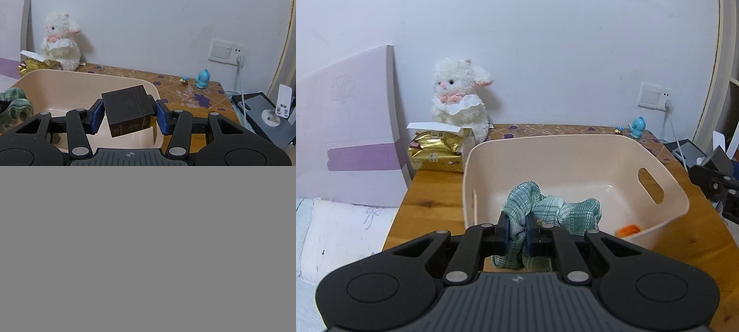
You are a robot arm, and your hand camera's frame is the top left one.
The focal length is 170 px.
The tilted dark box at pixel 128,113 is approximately 40 mm in width.
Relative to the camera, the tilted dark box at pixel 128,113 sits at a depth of 120 mm.
